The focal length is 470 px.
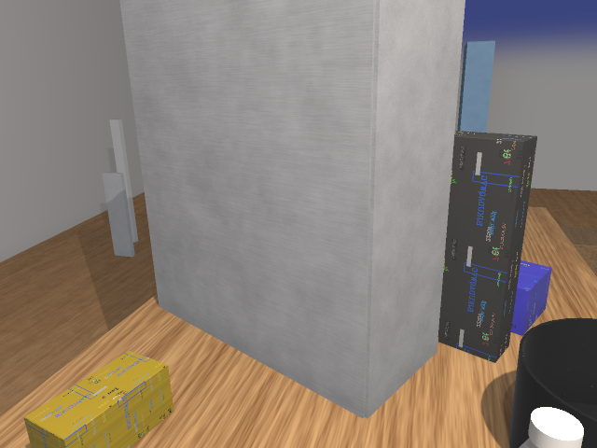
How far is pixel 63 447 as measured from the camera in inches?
17.39

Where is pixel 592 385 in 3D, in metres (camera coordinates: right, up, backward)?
(0.348, -0.190, -0.550)

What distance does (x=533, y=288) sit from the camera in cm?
69.9

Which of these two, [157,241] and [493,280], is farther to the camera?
[157,241]

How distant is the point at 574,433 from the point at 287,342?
14.56 inches

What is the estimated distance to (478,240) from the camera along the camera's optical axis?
2.028ft

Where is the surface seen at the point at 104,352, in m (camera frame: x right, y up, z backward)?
(-0.290, -0.191, -0.693)

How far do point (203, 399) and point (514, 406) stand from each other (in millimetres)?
362

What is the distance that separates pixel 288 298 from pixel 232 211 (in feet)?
0.449

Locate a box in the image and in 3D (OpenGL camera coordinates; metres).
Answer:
(105,407), at (-0.198, -0.189, -0.478)

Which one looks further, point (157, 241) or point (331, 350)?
point (157, 241)

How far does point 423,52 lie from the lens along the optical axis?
484 mm

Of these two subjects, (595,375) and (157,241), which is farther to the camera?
(157,241)

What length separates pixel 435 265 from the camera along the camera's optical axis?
2.002 feet

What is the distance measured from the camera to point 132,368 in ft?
1.777

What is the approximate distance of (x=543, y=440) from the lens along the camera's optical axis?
291 millimetres

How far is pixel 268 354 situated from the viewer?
643 mm

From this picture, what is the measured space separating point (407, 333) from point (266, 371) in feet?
0.655
